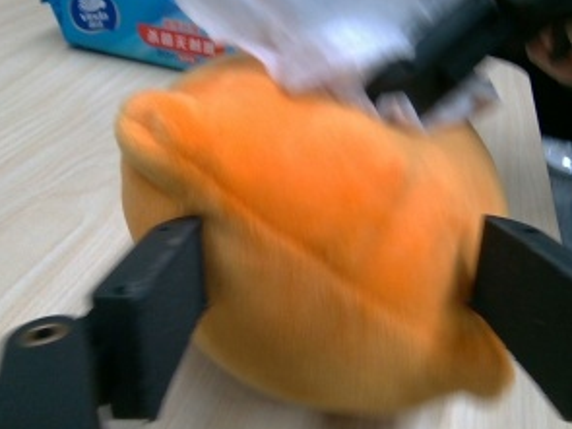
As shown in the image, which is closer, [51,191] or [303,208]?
[303,208]

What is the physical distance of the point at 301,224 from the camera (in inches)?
3.91

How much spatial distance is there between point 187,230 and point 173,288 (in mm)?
13

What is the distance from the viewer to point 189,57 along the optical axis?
292mm

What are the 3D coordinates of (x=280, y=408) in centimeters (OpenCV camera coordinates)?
(-0.2, 6.7, 14.4)

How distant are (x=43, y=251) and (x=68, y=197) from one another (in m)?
0.034

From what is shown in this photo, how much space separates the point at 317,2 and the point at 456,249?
6.9 cm

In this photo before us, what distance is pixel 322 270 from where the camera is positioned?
0.088 metres

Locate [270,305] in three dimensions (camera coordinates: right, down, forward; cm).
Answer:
(-0.3, 1.9, 8.8)

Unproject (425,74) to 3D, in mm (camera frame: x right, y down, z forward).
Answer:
(38, -38, 112)

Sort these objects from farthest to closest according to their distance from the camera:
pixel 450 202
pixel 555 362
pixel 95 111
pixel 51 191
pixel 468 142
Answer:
pixel 95 111, pixel 51 191, pixel 468 142, pixel 450 202, pixel 555 362

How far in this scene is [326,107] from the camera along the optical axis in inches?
4.22

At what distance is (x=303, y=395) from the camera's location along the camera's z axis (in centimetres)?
9.4

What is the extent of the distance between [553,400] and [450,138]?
0.262 feet

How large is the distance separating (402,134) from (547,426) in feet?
0.400

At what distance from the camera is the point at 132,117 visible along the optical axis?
8.8 cm

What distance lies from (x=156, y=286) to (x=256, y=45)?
0.071 metres

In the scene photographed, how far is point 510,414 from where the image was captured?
15.0 centimetres

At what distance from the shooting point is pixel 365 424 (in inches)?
5.63

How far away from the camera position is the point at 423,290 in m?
0.099

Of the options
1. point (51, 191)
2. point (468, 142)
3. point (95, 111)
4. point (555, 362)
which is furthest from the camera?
point (95, 111)

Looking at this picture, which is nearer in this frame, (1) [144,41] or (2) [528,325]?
(2) [528,325]

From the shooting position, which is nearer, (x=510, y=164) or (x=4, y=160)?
(x=4, y=160)
